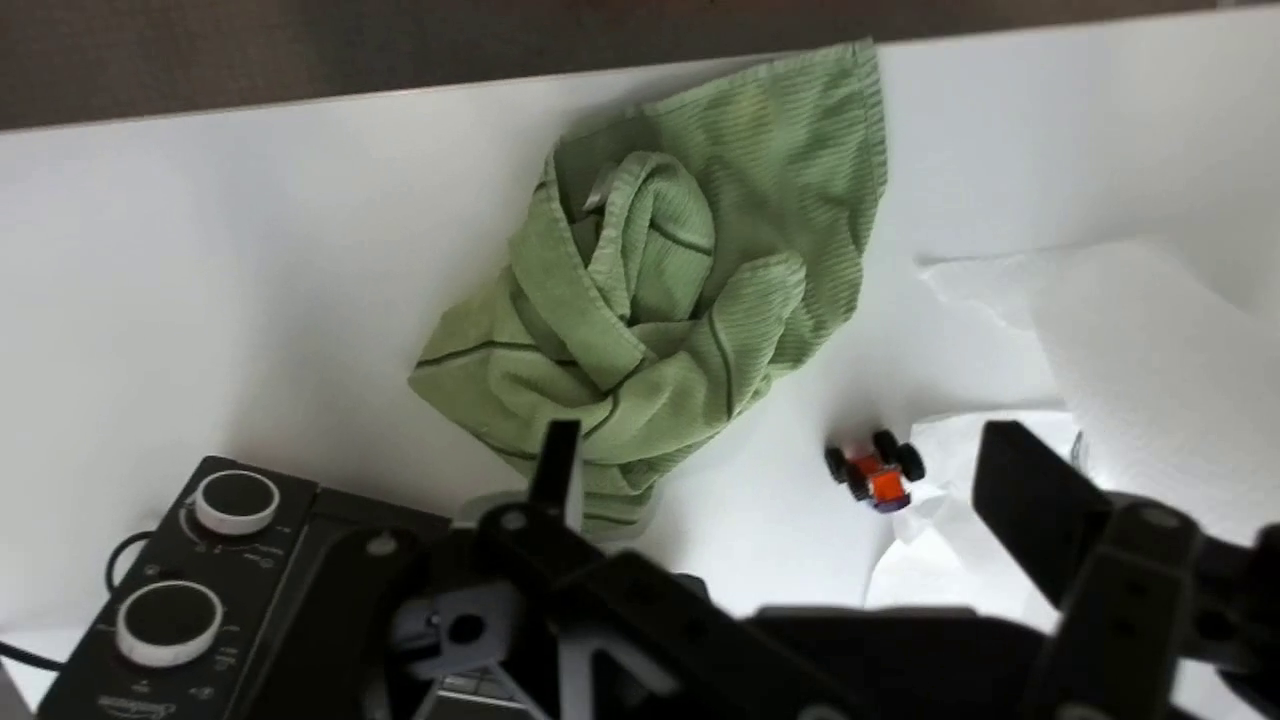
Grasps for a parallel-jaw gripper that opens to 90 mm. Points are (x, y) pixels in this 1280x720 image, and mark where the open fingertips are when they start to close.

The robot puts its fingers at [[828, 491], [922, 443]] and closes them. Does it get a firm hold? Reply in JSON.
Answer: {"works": true}

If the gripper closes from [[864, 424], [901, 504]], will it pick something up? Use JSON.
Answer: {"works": true}

